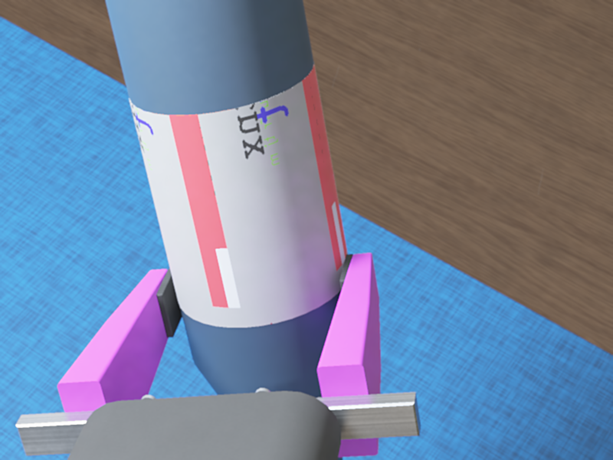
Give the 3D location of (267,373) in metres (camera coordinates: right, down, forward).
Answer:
(-0.013, 0.047, 0.449)

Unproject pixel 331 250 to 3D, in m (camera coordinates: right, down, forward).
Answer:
(0.008, 0.007, 0.445)

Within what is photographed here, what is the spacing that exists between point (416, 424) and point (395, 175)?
1.393 meters

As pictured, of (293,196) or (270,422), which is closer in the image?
(270,422)

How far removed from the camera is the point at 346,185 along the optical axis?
1755mm

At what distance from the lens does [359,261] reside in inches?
17.72

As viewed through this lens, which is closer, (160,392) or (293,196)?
(293,196)

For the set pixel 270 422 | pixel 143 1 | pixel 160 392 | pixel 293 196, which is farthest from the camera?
pixel 160 392

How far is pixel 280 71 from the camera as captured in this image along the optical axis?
16.19 inches

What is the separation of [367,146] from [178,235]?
4.486 ft

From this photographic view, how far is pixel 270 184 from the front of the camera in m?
0.421

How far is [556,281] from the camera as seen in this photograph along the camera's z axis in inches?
65.67

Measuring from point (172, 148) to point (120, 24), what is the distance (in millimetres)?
40

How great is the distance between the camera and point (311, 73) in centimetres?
42.6

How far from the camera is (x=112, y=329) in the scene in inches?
16.92

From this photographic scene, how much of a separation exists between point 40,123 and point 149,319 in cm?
34.5

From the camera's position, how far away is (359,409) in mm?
382

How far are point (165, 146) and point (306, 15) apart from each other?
1545 mm

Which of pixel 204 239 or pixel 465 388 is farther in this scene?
pixel 465 388

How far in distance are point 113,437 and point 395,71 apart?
1.537 meters

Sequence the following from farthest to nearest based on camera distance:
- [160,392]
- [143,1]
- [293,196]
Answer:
[160,392] → [293,196] → [143,1]

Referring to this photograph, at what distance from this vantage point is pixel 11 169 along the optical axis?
745 mm

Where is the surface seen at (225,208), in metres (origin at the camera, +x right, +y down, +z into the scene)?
(-0.025, -0.007, 0.423)
